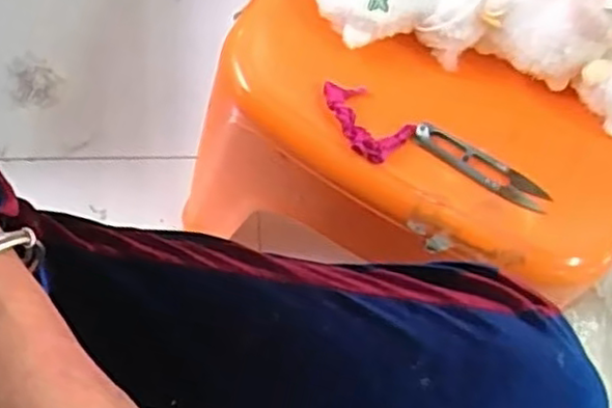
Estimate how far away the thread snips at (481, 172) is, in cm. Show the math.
Endpoints: (414, 128), (543, 204)
Physical size ≈ 10.6 cm
Size in pixels = √((543 - 414)² + (204 - 128)²) = 150 px
Focal length ≈ 730 px
Depth = focal length · physical size / size in pixels = 730 · 10.6 / 150 = 51.6 cm
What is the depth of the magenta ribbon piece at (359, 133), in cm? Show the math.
Endpoints: (323, 84), (408, 141)
Physical size ≈ 7.2 cm
Size in pixels = √((408 - 323)² + (141 - 84)²) = 102 px
Depth = focal length · physical size / size in pixels = 730 · 7.2 / 102 = 51.5 cm
